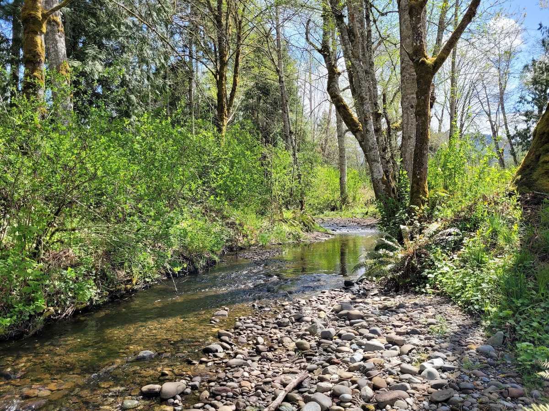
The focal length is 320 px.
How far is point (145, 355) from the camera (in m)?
3.979
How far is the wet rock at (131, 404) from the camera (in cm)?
304.3
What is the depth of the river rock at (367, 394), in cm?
277.1
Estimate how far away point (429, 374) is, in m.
2.848
